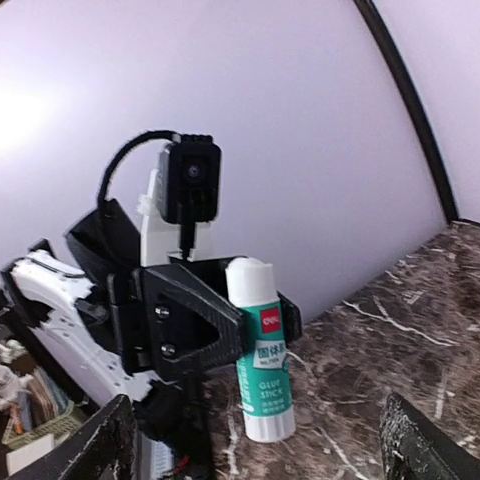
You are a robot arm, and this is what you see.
<question>Need the left-right offset of the teal glue stick at pixel (263, 374) wrt the fingertips.</question>
<answer>Right 3 millimetres</answer>
<question>Is my end effector aligned on the small white cap at pixel (250, 277) inside 29 millimetres? (Y/N)</question>
<answer>Y</answer>
<question>Going 20 millimetres along the direction the fingers point: short of the teal glue stick at pixel (263, 374) still? (Y/N)</question>
<answer>Y</answer>
<question>how far till the fingertips are even with the small white cap at pixel (250, 277)</question>
<answer>Approx. 60 millimetres</answer>
